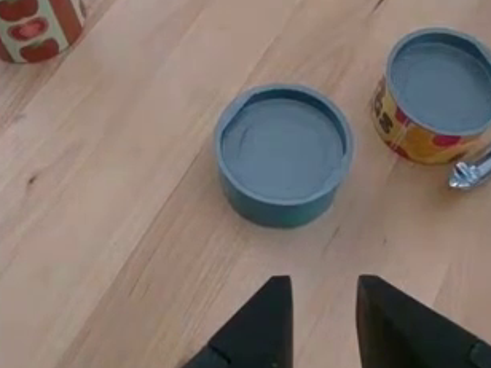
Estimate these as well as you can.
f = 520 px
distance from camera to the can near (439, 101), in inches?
roughly 10.2 inches
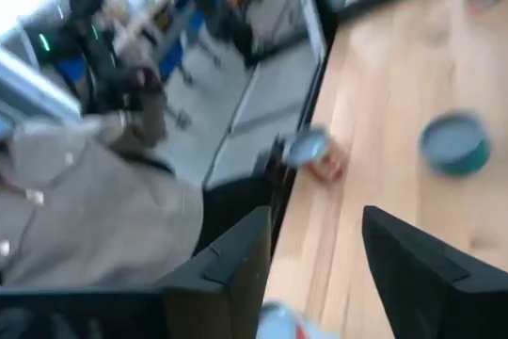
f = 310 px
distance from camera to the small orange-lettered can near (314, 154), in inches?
roughly 15.3 inches
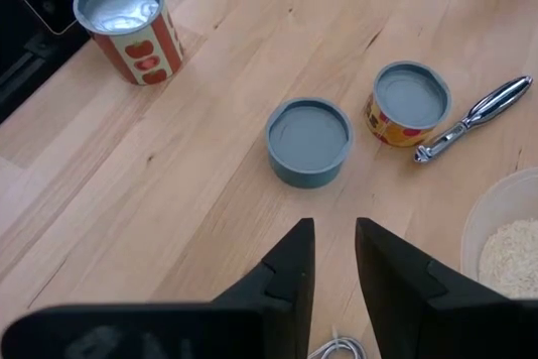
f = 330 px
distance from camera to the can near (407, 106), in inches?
roughly 10.2 inches
